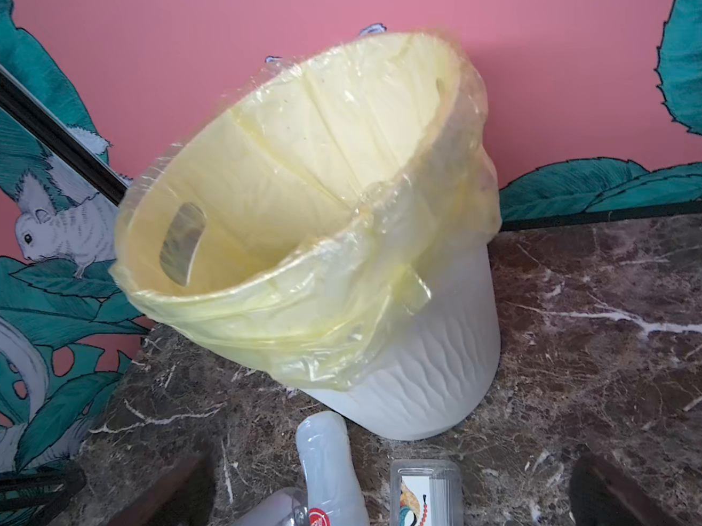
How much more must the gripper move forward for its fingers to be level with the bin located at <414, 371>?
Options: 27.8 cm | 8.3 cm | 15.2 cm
15.2 cm

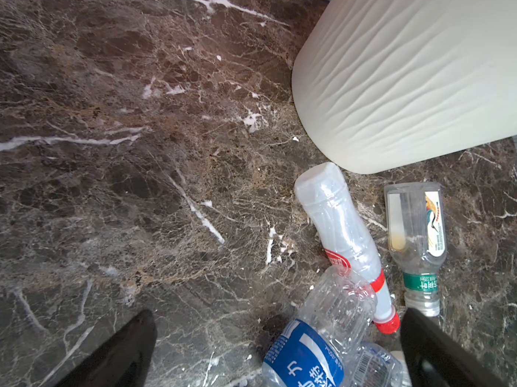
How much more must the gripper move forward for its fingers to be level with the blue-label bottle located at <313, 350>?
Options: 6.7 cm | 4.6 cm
6.7 cm

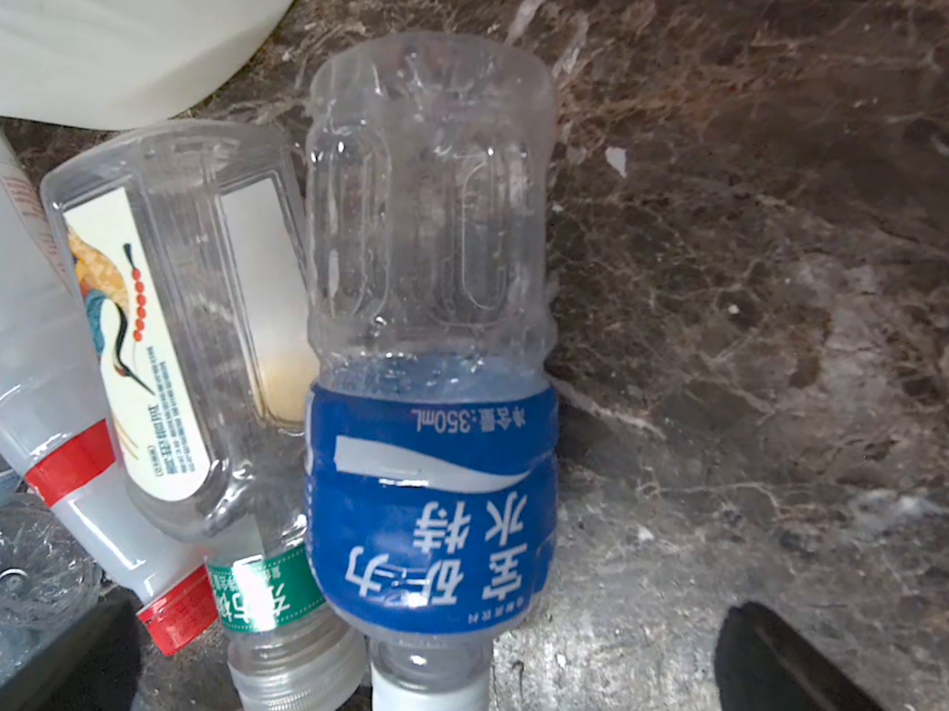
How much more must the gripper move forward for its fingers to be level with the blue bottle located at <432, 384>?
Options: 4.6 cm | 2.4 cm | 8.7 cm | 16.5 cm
4.6 cm

